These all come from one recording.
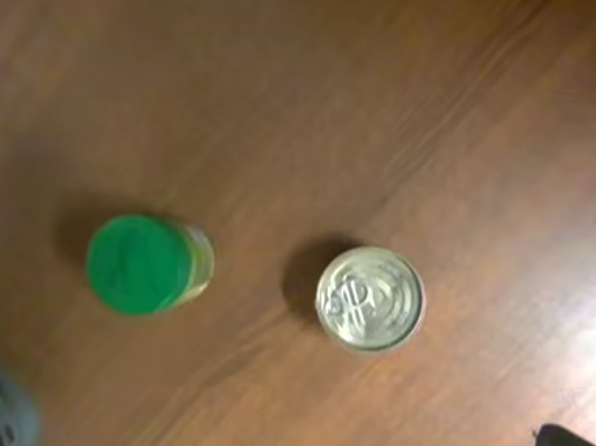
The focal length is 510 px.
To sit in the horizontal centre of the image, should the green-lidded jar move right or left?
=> right
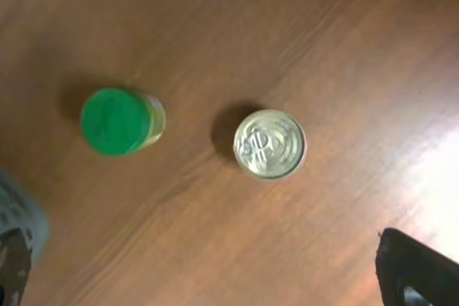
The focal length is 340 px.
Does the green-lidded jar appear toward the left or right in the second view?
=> left
